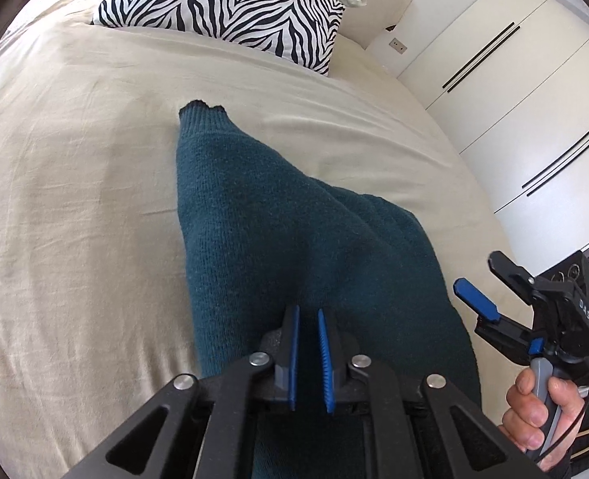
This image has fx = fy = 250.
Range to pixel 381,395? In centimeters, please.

5.7 cm

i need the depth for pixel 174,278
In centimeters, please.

13.7 cm

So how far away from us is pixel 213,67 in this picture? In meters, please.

0.284 m

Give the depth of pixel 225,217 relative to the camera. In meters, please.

0.131 m

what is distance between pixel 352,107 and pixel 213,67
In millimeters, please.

274 mm

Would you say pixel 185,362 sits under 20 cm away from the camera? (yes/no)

yes

